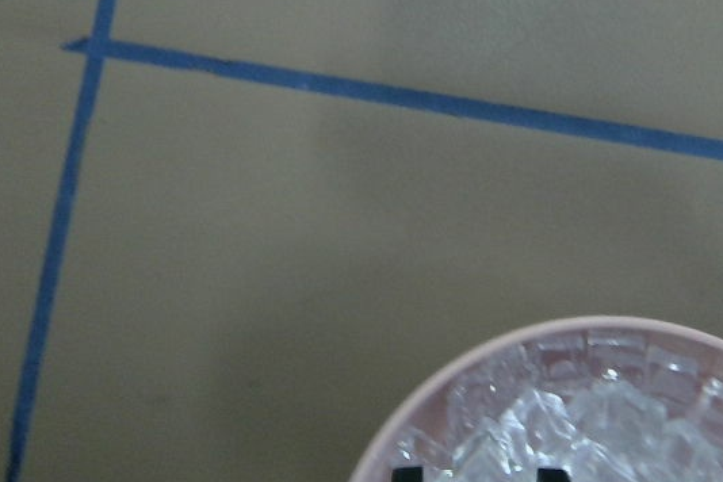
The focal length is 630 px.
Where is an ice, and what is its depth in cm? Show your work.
Location: (673, 373)
Edge pixels: (645, 379), (699, 383)
Span in the image = √((699 - 645)² + (383 - 379)²) = 54 px
True span ≈ 2.2 cm
Depth = focal length · true span / span in the image = 630 · 2.2 / 54 = 25.7 cm
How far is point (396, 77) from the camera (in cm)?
32.8
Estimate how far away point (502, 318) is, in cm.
31.7
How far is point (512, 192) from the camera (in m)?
0.32
